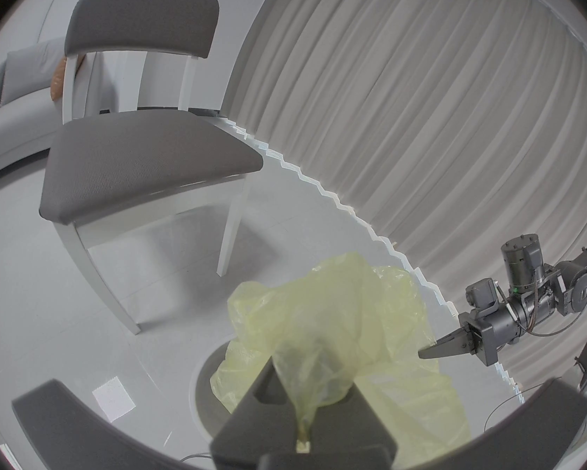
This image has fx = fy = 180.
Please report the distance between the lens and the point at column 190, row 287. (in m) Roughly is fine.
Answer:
About 0.53 meters.
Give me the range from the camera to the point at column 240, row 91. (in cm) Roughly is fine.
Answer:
About 161 centimeters.
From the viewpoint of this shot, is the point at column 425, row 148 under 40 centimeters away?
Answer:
Nope.
